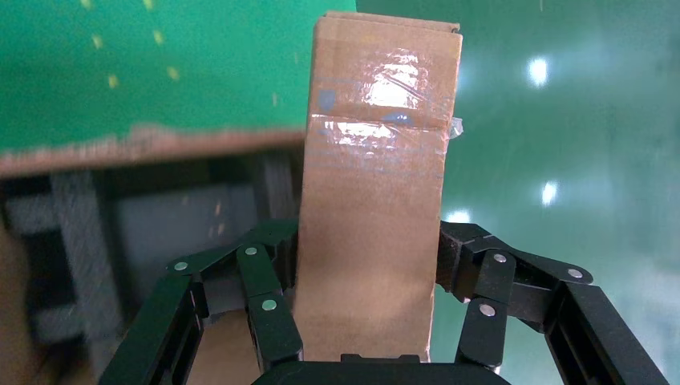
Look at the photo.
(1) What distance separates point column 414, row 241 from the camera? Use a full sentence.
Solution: The distance between the lens and point column 414, row 241 is 12.7 cm.
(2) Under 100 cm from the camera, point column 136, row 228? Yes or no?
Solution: Yes.
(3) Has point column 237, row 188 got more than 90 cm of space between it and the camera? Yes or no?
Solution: No.
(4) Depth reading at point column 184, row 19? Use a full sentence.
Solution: Looking through the camera, point column 184, row 19 is about 51.8 cm away.
